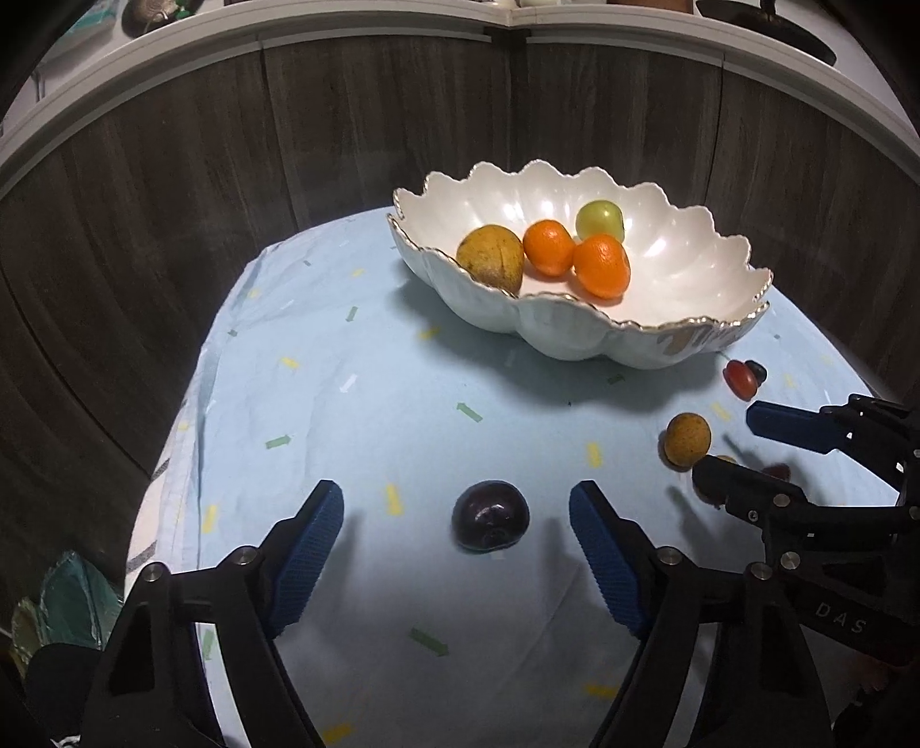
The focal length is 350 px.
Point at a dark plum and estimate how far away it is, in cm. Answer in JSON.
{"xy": [490, 518], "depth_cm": 12.1}
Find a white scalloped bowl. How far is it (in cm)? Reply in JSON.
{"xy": [694, 294], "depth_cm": 23.2}
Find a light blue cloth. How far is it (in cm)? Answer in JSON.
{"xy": [330, 349], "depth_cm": 21.5}
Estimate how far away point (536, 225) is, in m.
0.237
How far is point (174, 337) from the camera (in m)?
0.353
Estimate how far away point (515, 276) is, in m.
0.224
